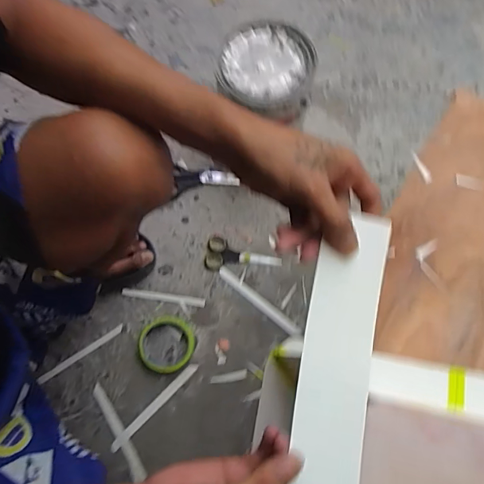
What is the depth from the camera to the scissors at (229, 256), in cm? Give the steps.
Edge pixels: (208, 239), (281, 265)
Actual span across the line of sight ≈ 14.4 cm
Apparent span = √((281 − 208)² + (265 − 239)²) = 77 px
Focal length ≈ 400 px
Depth = focal length × actual span / apparent span = 400 × 14.4 / 77 = 74.8 cm
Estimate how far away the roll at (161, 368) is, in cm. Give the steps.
Edge pixels: (137, 345), (196, 345)
Actual span across the line of sight ≈ 10.2 cm
Apparent span = 196 − 137 = 59 px
Depth = focal length × actual span / apparent span = 400 × 10.2 / 59 = 69.2 cm
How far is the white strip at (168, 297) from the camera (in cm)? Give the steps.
Edge pixels: (121, 292), (205, 303)
Actual span across the line of sight ≈ 15.3 cm
Apparent span = √((205 − 121)² + (303 − 292)²) = 85 px
Depth = focal length × actual span / apparent span = 400 × 15.3 / 85 = 72.0 cm
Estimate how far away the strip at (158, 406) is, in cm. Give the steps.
Edge pixels: (197, 363), (111, 450)
Actual span across the line of sight ≈ 20.5 cm
Apparent span = √((197 − 111)² + (450 − 363)²) = 122 px
Depth = focal length × actual span / apparent span = 400 × 20.5 / 122 = 67.2 cm
